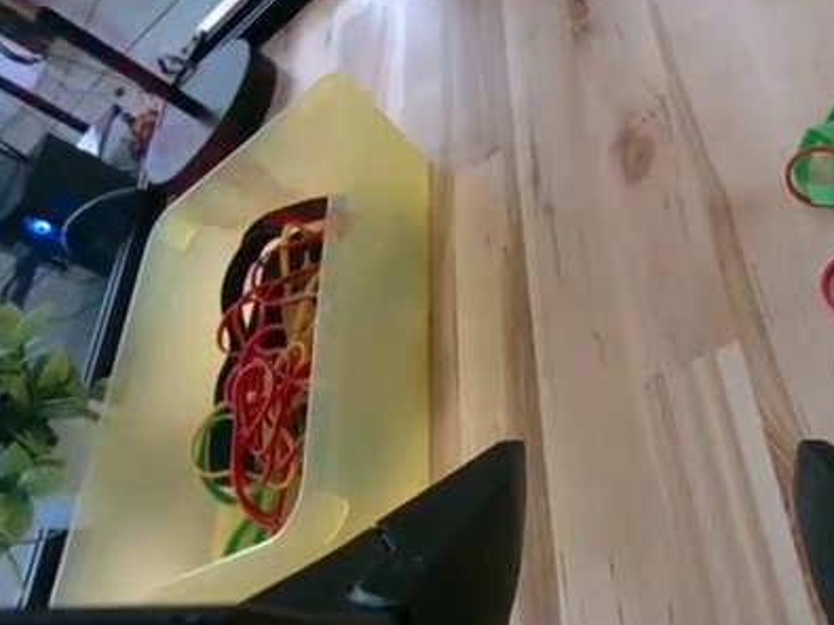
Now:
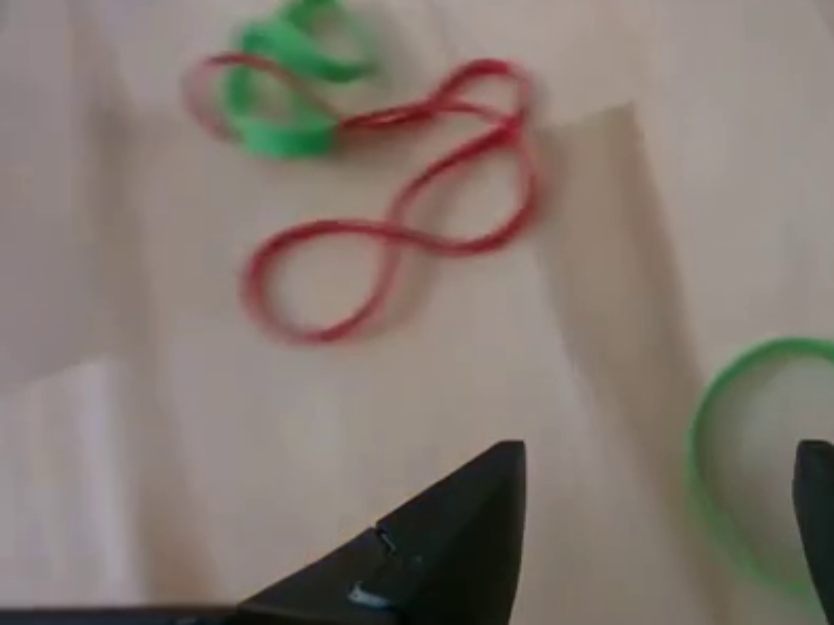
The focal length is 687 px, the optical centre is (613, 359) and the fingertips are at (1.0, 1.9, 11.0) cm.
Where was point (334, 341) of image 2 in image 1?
out of view
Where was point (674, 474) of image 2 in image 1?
out of view
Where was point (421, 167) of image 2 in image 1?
out of view
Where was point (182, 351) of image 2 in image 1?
[786, 334]
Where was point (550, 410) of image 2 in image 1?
out of view
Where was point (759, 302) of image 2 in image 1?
out of view
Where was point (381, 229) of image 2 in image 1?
out of view
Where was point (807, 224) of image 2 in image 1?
out of view
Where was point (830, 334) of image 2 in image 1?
out of view
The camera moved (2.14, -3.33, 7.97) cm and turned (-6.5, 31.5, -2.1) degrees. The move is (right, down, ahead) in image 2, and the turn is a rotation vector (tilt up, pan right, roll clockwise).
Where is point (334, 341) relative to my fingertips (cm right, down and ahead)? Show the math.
Same point in image 1: out of view, so can't triangulate
Depth ≈ 14.0 cm
Right of the camera = (x − centre x) × depth / focal length = (334 − 613) × 14.0 / 687 = -5.7 cm
Down from the camera = (y − centre y) × depth / focal length = (341 − 359) × 14.0 / 687 = -0.4 cm
Offset = (right, down, depth) − fingertips = (-5.7, -0.4, 14.0) − (1.0, 1.9, 11.0) = (-6.7, -2.3, 3.0) cm
Between the fingers? no
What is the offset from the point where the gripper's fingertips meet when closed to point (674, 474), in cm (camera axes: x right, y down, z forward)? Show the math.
Same point in image 1: out of view, so can't triangulate
Depth ≈ 12.9 cm
Right of the camera = (x − centre x) × depth / focal length = (674 − 613) × 12.9 / 687 = 1.1 cm
Down from the camera = (y − centre y) × depth / focal length = (474 − 359) × 12.9 / 687 = 2.2 cm
Offset = (right, down, depth) − fingertips = (1.1, 2.2, 12.9) − (1.0, 1.9, 11.0) = (0.1, 0.3, 1.9) cm
Between the fingers? no
